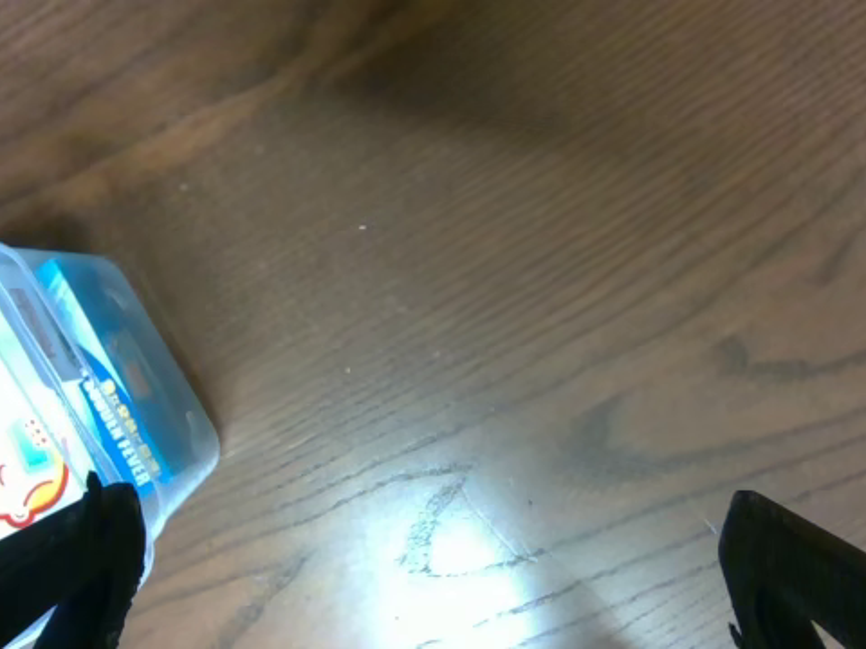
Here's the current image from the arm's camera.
Compute the lateral displacement of the container at (x=26, y=390) from the center of the fingertips. left 13.9 cm
How far is the container at (x=26, y=390) beyond where the jaws currently end, along the gripper axis? 9.8 cm
